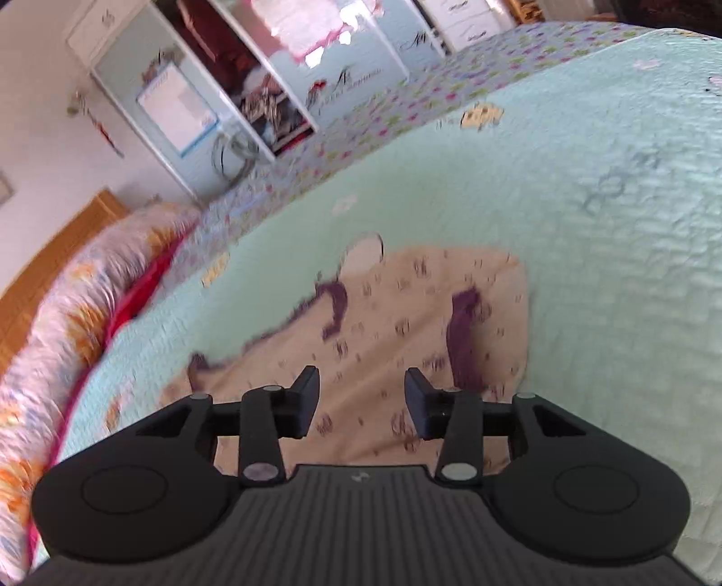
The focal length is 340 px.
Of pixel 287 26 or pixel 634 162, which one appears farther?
pixel 287 26

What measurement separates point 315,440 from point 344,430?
23 millimetres

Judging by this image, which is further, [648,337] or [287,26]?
[287,26]

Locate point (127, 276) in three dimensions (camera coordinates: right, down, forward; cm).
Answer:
(-81.8, -6.4, 96.4)

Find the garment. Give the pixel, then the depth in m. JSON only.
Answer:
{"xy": [406, 325], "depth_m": 0.226}

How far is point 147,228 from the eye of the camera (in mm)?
1116

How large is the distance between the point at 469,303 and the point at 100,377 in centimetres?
94.5

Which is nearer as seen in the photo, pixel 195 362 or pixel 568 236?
pixel 568 236

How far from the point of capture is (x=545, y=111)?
13.31 inches

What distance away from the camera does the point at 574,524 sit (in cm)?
3.7

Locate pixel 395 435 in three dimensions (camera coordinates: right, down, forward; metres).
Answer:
(0.018, 0.077, 0.174)

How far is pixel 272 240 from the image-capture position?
0.545 metres

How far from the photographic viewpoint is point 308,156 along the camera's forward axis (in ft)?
2.909

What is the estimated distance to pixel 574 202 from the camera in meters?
0.216

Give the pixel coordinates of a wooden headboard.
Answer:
(54, 253)

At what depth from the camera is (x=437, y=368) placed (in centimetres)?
18.7

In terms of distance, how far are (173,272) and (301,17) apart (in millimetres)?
1679

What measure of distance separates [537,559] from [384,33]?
2223 millimetres

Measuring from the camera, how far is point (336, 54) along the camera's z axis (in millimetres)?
1651
